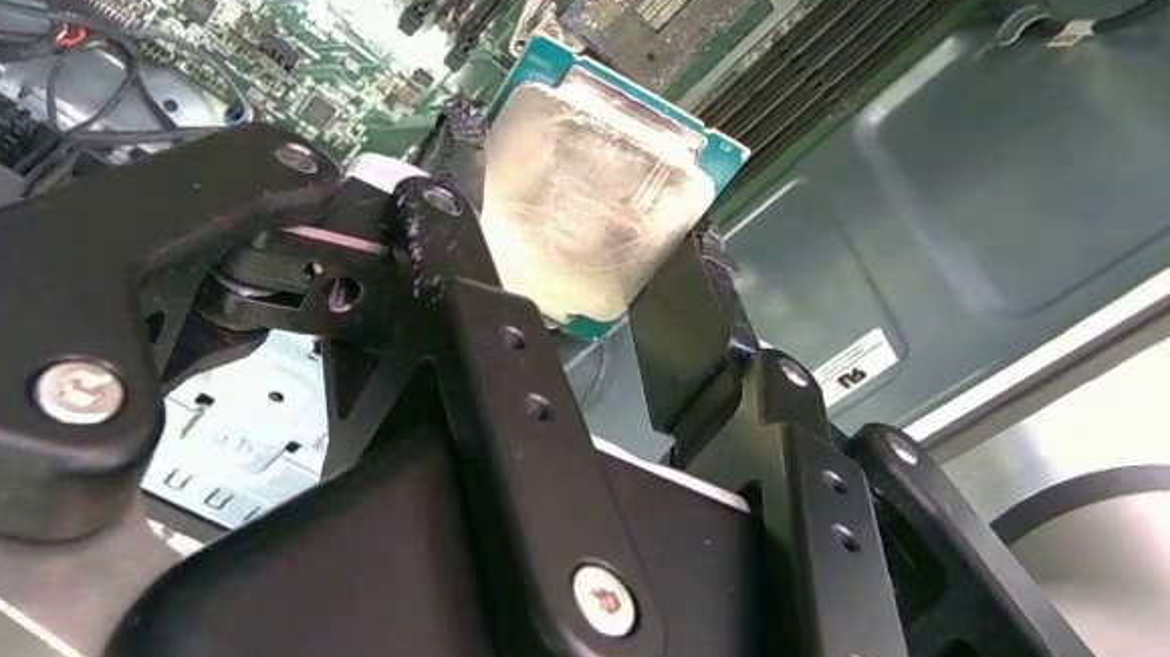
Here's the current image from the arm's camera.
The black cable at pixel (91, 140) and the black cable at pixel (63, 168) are 1.6 in apart.
